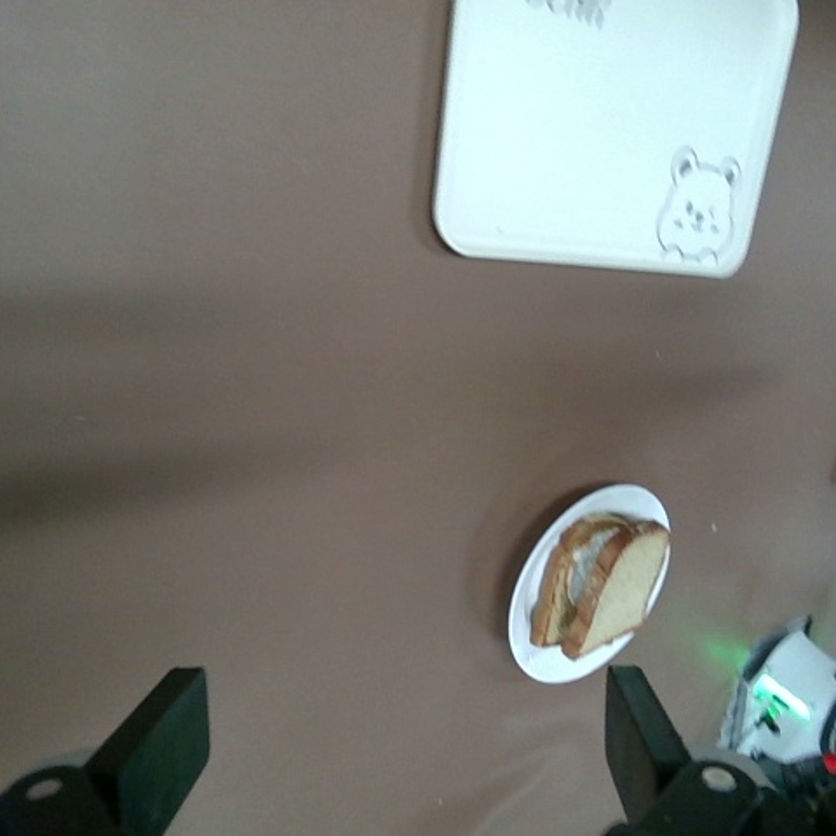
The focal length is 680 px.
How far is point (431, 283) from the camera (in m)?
0.509
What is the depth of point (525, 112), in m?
0.507
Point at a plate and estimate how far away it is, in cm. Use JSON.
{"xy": [544, 662], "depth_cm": 69.2}
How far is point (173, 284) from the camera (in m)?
0.408
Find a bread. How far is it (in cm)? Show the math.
Location: (606, 558)
Endpoints: (572, 658), (621, 518)
Apparent span = sqrt((621 - 572)**2 + (658 - 518)**2) = 148 px
Physical span ~ 14.7 cm
Distance = focal length * physical span / apparent span = 680 * 14.7 / 148 = 67.5 cm
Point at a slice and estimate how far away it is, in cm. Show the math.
Location: (610, 610)
Endpoints: (592, 650), (653, 521)
Apparent span = sqrt((653 - 592)**2 + (650 - 521)**2) = 143 px
Physical span ~ 14.7 cm
Distance = focal length * physical span / apparent span = 680 * 14.7 / 143 = 69.9 cm
